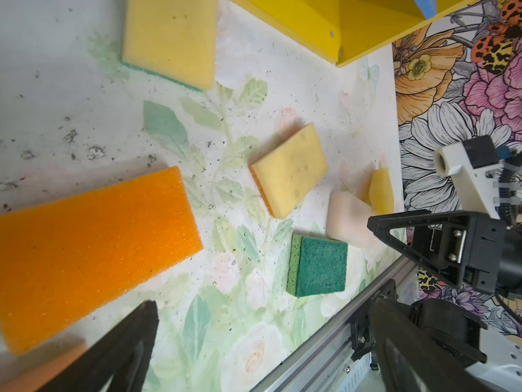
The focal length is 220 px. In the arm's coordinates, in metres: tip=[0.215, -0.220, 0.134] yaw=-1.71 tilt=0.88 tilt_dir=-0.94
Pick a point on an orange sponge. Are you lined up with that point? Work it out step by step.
Orange sponge: at (54, 257)
Spot straight below the gripper: (174, 270)
Error right in the picture ≈ -0.069 m
Error up in the picture ≈ 0.018 m
Picture right, in the arm's axes = (cos(yaw), sin(yaw)) = (cos(-1.71), sin(-1.71)) = (-0.139, -0.990)
Picture up, in the arm's axes = (-sin(yaw), cos(yaw)) = (0.990, -0.139)
Move = error right × picture right + error up × picture up = -0.069 × (-0.139, -0.990) + 0.018 × (0.990, -0.139) = (0.027, 0.066) m
Target = tip + move = (0.215, -0.220) + (0.027, 0.066) = (0.242, -0.154) m
Distance to move = √(0.027² + 0.066²) = 0.071 m
Lined up (within 0.02 m)? 0.071 ≥ 0.02, so no
